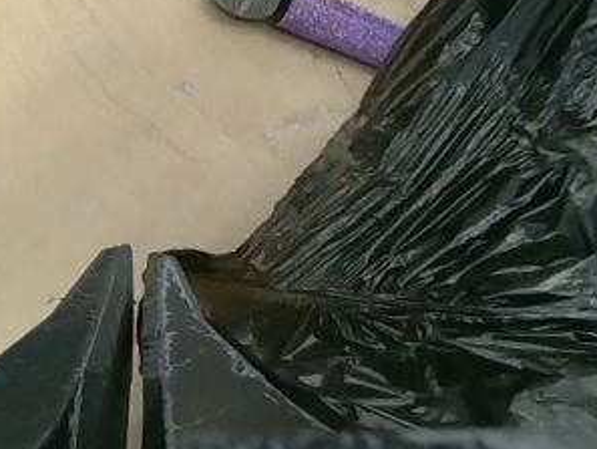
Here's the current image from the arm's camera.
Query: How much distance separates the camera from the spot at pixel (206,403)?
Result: Approximately 8.0 centimetres
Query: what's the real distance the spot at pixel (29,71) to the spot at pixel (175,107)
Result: Approximately 10.4 centimetres
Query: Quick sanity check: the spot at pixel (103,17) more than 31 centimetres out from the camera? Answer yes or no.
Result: Yes
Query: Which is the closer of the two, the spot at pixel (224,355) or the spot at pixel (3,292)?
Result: The spot at pixel (224,355)
